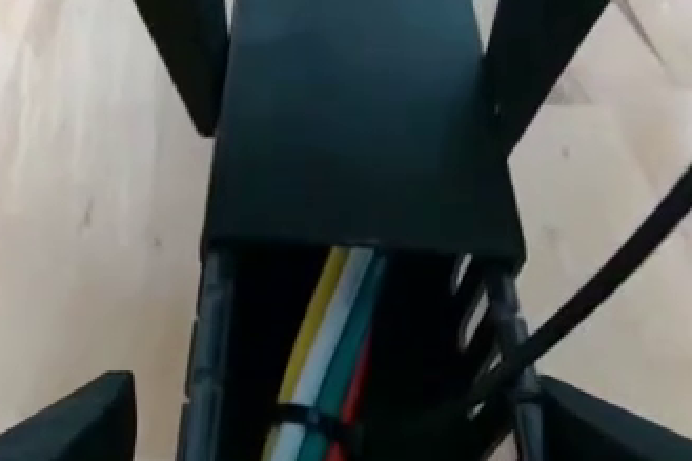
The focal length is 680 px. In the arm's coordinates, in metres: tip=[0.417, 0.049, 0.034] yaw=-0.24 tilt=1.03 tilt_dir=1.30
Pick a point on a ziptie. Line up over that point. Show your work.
Ziptie: pixel (310, 424)
Going straight down, the gripper lands at: (339, 403)
Gap right in the image ≈ -0.005 m
Gap up in the image ≈ -0.004 m
Image right, in the arm's axes = (cos(yaw), sin(yaw)) = (cos(-0.24), sin(-0.24)) = (0.971, -0.238)
Image up, in the arm's axes = (-sin(yaw), cos(yaw)) = (0.238, 0.971)
Move = gap right × image right + gap up × image up = -0.005 × (0.971, -0.238) + (-0.004) × (0.238, 0.971) = (-0.006, -0.003) m
Target = tip + move = (0.417, 0.049) + (-0.006, -0.003) = (0.411, 0.046) m
Distance to move = √((-0.006)² + (-0.003)²) = 0.007 m
Already lined up (within 0.02 m)? 0.007 < 0.02, so yes
